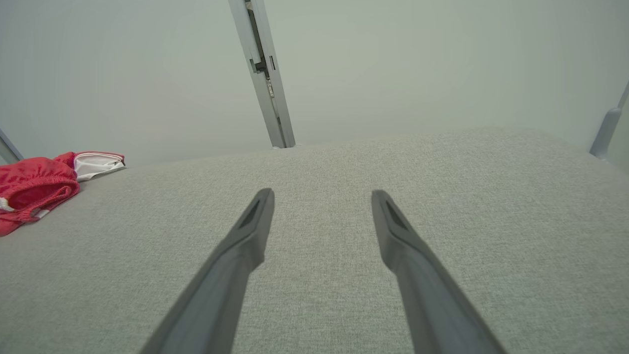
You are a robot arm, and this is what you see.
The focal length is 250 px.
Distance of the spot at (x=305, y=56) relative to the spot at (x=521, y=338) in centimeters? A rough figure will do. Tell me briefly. It's about 66 centimetres.
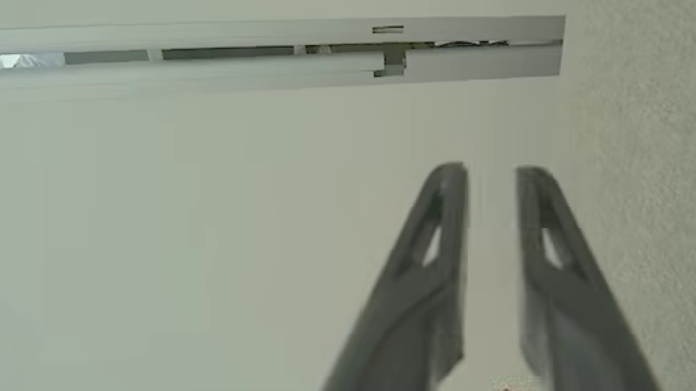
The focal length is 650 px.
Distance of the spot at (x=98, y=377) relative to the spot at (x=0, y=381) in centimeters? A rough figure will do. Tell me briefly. It's about 13 centimetres.
